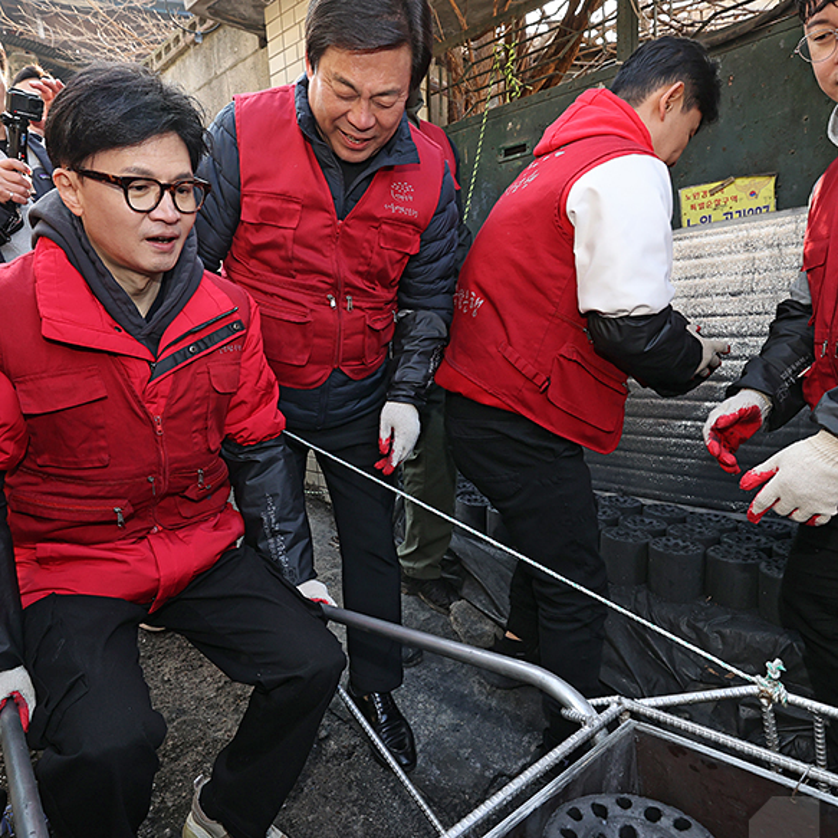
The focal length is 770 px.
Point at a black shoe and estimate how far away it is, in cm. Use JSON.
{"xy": [388, 726], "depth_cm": 153.4}
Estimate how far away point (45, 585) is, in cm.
108.4
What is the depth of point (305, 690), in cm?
110.8
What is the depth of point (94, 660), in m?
1.03
